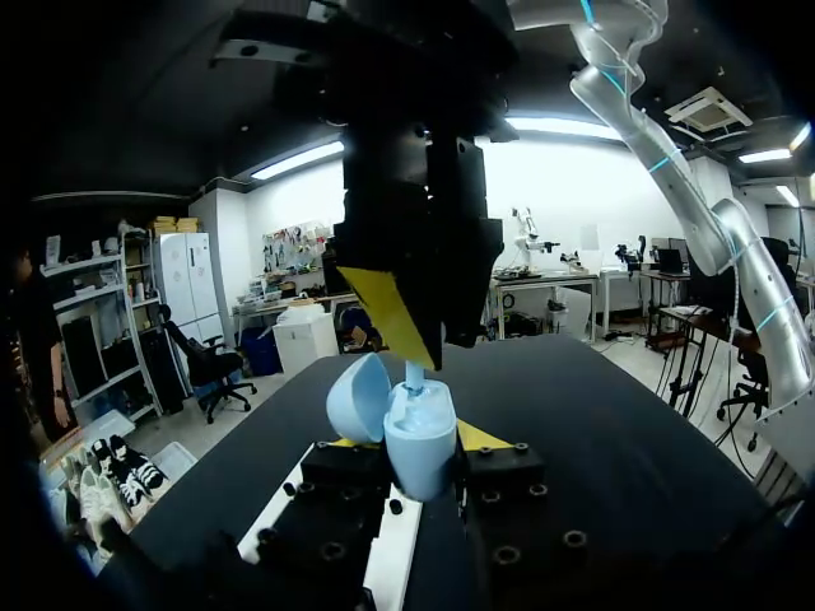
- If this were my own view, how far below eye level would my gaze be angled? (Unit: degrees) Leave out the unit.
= 9
